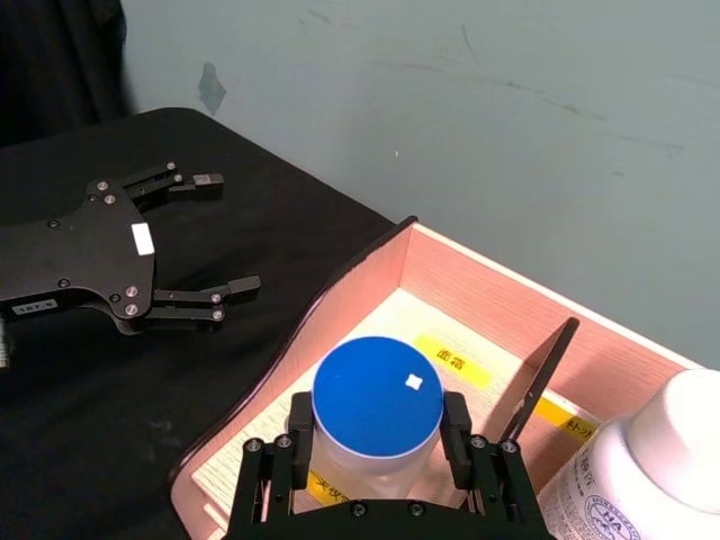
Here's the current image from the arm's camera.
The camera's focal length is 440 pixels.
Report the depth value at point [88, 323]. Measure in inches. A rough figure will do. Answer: 14in
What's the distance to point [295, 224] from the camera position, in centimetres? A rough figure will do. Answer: 50cm
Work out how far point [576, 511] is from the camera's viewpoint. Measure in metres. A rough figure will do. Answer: 0.16m
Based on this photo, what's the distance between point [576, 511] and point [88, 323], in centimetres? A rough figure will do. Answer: 37cm
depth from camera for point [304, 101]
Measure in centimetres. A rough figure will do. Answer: 53cm
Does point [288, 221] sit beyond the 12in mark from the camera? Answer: Yes
